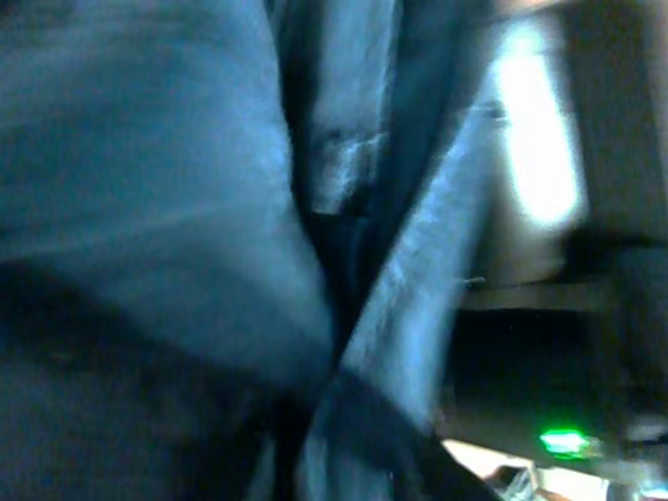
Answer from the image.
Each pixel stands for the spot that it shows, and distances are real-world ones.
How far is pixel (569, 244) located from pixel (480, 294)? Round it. 2 cm
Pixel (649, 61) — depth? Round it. Somewhere near 7 cm.
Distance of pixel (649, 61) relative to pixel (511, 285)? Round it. The distance is about 5 cm.
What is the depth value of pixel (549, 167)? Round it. Close to 9 cm.
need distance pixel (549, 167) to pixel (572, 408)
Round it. Roughly 6 cm.
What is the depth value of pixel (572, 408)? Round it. It's 10 cm away.
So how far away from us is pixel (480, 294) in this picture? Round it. 10 cm from the camera.
